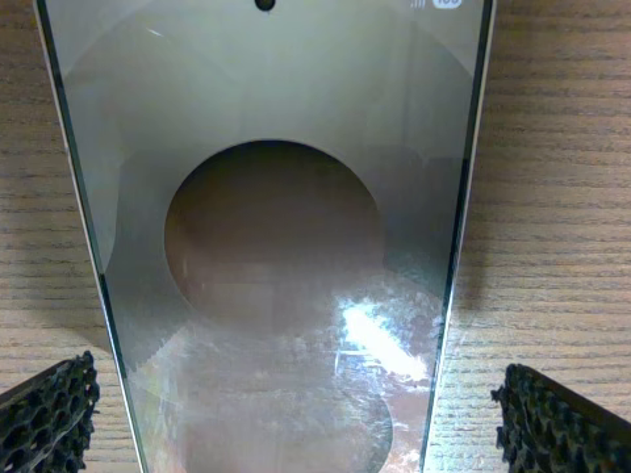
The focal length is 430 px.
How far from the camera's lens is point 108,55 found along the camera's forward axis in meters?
0.08

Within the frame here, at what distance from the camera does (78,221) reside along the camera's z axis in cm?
9.3

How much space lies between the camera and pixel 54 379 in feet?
0.27

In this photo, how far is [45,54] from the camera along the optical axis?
3.11 inches

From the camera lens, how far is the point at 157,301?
10.1 cm

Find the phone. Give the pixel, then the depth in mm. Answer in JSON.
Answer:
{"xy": [276, 263], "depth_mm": 99}

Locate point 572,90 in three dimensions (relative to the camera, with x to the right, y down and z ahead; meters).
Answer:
(0.053, -0.030, 0.089)

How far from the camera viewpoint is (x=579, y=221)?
101 millimetres

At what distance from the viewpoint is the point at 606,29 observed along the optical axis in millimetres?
84

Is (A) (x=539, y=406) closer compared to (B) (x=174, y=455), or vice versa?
(A) (x=539, y=406)

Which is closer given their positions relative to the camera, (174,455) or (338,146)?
(338,146)

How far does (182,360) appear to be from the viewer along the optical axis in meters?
0.11

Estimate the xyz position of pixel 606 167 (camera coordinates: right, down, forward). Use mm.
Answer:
(65, -15, 96)

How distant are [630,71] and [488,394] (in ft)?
0.28

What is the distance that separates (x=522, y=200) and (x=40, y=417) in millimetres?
107

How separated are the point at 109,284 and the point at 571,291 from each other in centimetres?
11.3

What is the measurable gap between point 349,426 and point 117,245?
7.9 cm

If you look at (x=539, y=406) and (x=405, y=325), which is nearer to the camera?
(x=539, y=406)
